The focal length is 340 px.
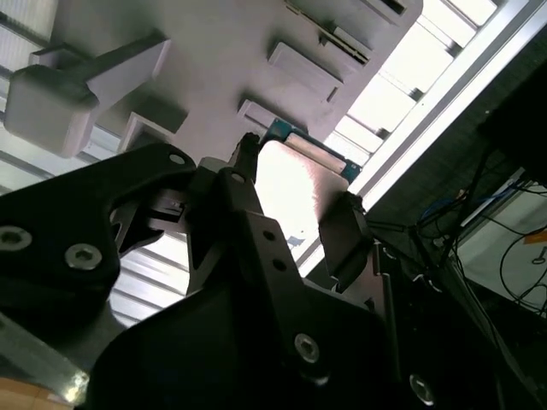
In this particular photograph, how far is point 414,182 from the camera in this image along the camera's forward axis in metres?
1.252

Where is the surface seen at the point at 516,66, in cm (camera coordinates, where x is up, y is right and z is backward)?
(41.7, 74.3, -101.8)

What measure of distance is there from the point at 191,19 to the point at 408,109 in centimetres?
18.0

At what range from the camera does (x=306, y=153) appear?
0.138m

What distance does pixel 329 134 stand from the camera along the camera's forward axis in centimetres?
28.2

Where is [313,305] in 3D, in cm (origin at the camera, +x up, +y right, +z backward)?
(-2.4, 1.0, -8.1)

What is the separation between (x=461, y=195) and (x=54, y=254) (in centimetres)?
142.6

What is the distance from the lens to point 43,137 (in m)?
0.139

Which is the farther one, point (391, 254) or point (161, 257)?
point (161, 257)

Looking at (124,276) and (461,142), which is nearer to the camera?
(124,276)

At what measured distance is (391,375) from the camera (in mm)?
69

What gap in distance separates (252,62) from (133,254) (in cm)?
24.2

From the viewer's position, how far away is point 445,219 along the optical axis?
1.234m

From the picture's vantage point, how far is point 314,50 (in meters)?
0.246

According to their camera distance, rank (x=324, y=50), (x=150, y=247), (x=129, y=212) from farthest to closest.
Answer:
(x=150, y=247)
(x=324, y=50)
(x=129, y=212)

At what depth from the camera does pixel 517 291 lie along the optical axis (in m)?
1.384

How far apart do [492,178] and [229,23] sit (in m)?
1.263

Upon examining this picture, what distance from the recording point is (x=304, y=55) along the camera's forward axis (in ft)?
0.807

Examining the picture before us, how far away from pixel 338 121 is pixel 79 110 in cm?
19.5

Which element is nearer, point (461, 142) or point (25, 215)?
point (25, 215)

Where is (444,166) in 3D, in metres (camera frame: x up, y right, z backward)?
(0.134, 0.619, -1.214)

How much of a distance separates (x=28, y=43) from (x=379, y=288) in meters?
0.303

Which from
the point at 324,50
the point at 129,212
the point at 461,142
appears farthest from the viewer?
the point at 461,142
